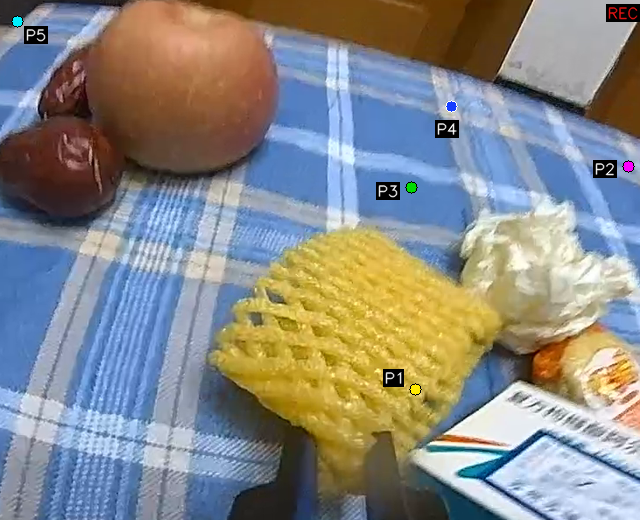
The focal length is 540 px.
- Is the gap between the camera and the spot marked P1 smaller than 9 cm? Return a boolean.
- False
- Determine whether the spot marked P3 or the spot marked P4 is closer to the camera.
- The nearer one is the spot marked P3.
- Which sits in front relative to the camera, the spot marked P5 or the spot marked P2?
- Closer: the spot marked P2
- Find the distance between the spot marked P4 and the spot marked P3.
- Around 9.6 cm.
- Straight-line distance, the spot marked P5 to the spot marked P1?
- It's about 172.9 cm.
